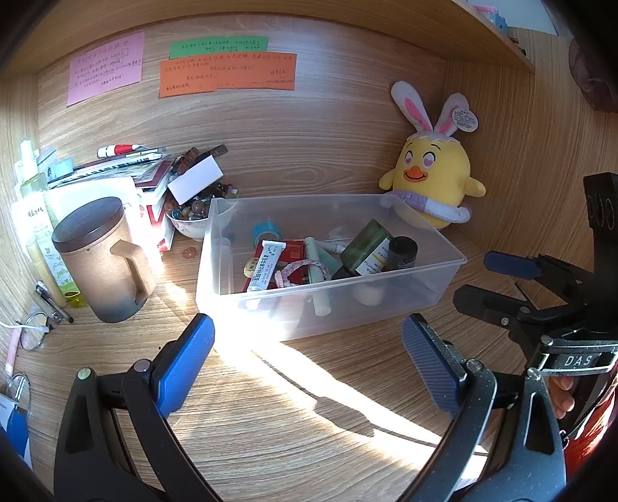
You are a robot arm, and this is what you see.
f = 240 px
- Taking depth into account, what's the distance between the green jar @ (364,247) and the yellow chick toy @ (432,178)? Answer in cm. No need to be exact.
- ~21 cm
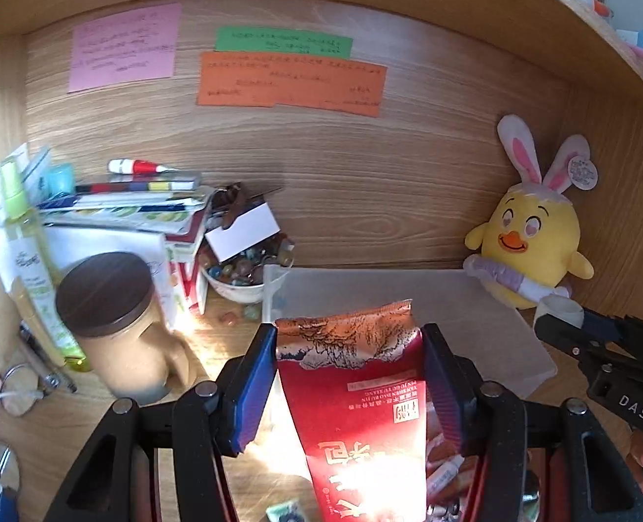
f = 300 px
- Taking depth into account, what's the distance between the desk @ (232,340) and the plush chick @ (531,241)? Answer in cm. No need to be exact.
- ~38 cm
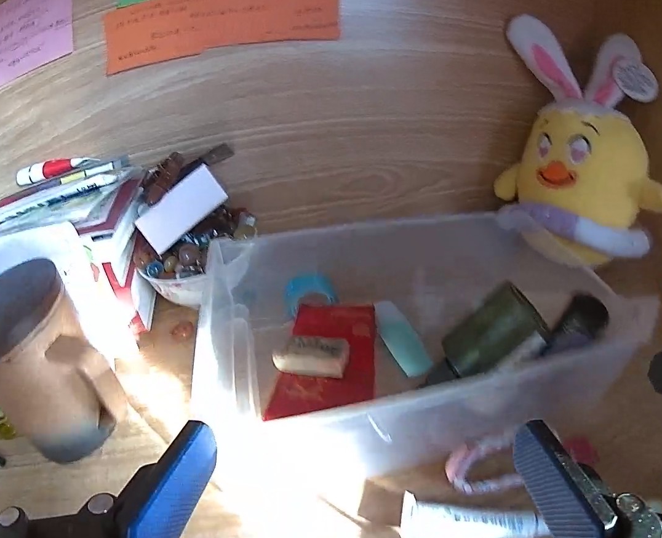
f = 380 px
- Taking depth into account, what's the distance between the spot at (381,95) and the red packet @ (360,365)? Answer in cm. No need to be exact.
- ~26 cm
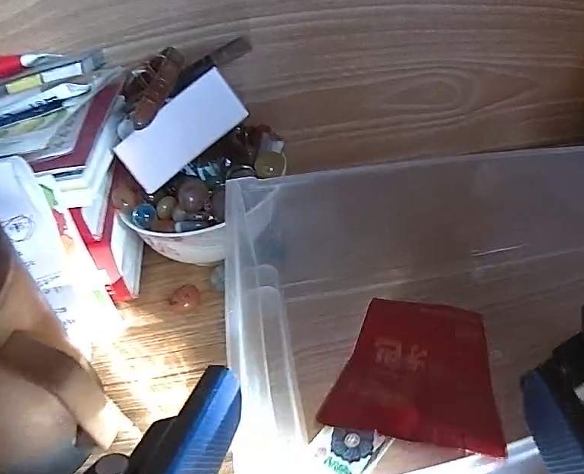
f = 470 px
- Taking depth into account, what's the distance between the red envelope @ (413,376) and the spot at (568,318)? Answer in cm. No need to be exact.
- ~14 cm
